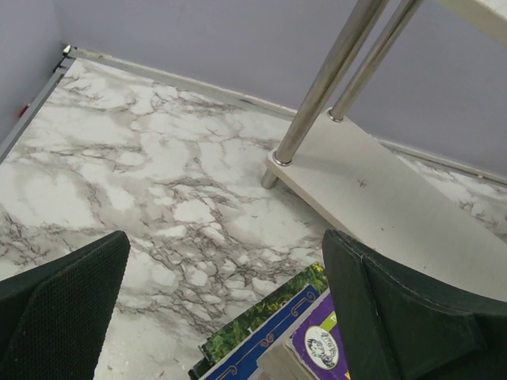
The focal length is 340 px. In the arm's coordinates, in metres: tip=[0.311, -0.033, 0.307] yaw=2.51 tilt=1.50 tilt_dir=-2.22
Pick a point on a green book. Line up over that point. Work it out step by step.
Green book: pixel (237, 330)
Where the gripper would land: (162, 359)
Gap right in the image ≈ 0.048 m
Gap up in the image ≈ 0.000 m
Image right, in the arm's axes = (cos(yaw), sin(yaw)) = (cos(2.51), sin(2.51)) = (-0.807, 0.590)
Image up, in the arm's axes = (-sin(yaw), cos(yaw)) = (-0.590, -0.807)
Move = gap right × image right + gap up × image up = 0.048 × (-0.807, 0.590) + 0.000 × (-0.590, -0.807) = (-0.039, 0.028) m
New position = tip + move = (0.311, -0.033) + (-0.039, 0.028) = (0.272, -0.005) m
Distance to move = √((-0.039)² + 0.028²) = 0.048 m
Lined up to begin with (within 0.02 m)? 0.048 ≥ 0.02, so no
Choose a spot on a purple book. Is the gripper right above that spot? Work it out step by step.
Purple book: pixel (314, 342)
Where the gripper would land: (162, 359)
Gap right in the image ≈ 0.063 m
Gap up in the image ≈ -0.029 m (as if seen from straight overhead; perspective puts the point's pixel above the landing spot)
Image right, in the arm's axes = (cos(yaw), sin(yaw)) = (cos(2.51), sin(2.51)) = (-0.807, 0.590)
Image up, in the arm's axes = (-sin(yaw), cos(yaw)) = (-0.590, -0.807)
Move = gap right × image right + gap up × image up = 0.063 × (-0.807, 0.590) + (-0.029) × (-0.590, -0.807) = (-0.034, 0.061) m
New position = tip + move = (0.311, -0.033) + (-0.034, 0.061) = (0.277, 0.028) m
Distance to move = √((-0.034)² + 0.061²) = 0.070 m
Lined up (within 0.02 m)? 0.070 ≥ 0.02, so no
